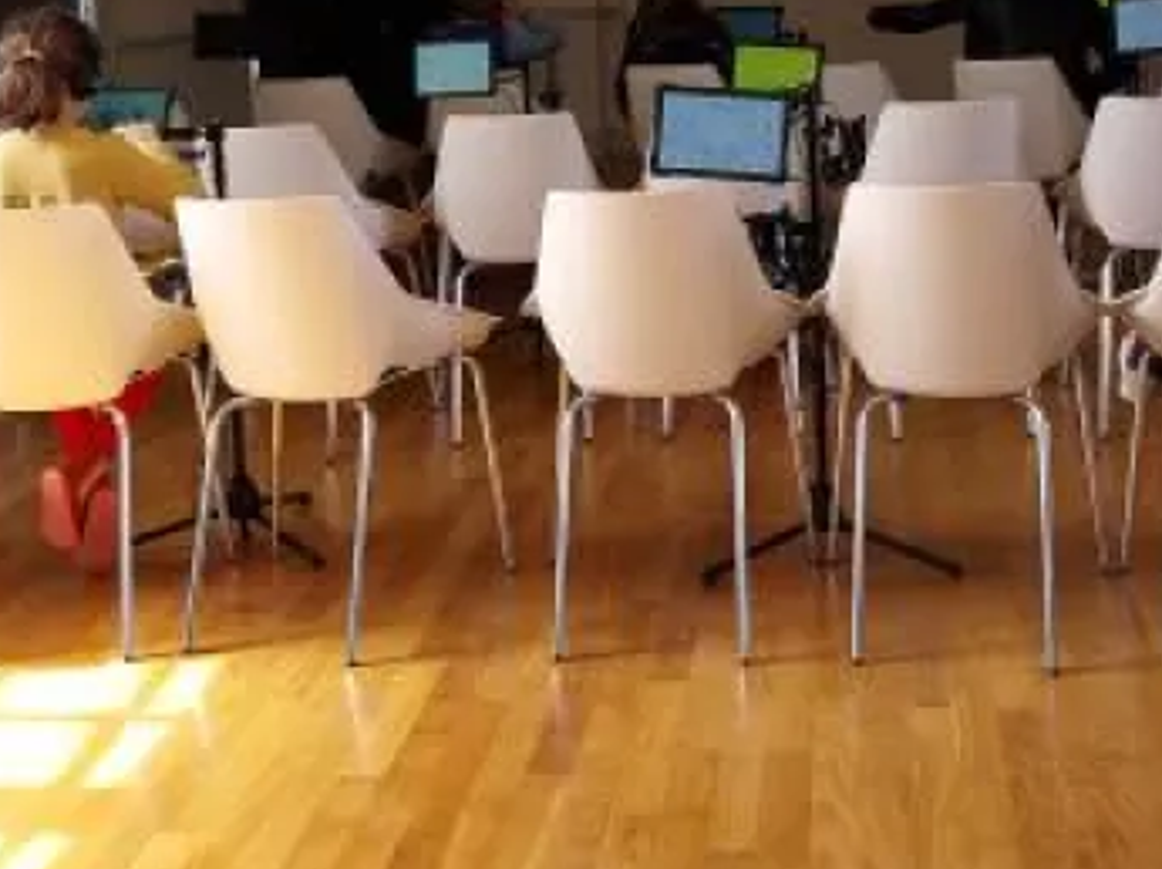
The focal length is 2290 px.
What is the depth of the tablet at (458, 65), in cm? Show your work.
Edge pixels: (413, 69), (495, 69)
Actual size ≈ 22.4 cm
Apparent size = 495 - 413 = 82 px
Distance from the camera = focal length · actual size / apparent size = 2290 · 22.4 / 82 = 625.6 cm
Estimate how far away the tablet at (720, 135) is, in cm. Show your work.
Edge pixels: (651, 134), (791, 141)
Actual size ≈ 26.3 cm
Apparent size = √((791 - 651)² + (141 - 134)²) = 140 px
Distance from the camera = focal length · actual size / apparent size = 2290 · 26.3 / 140 = 430.2 cm
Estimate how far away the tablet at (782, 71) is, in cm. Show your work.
Edge pixels: (732, 68), (823, 68)
Actual size ≈ 18.6 cm
Apparent size = 823 - 732 = 91 px
Distance from the camera = focal length · actual size / apparent size = 2290 · 18.6 / 91 = 468.1 cm
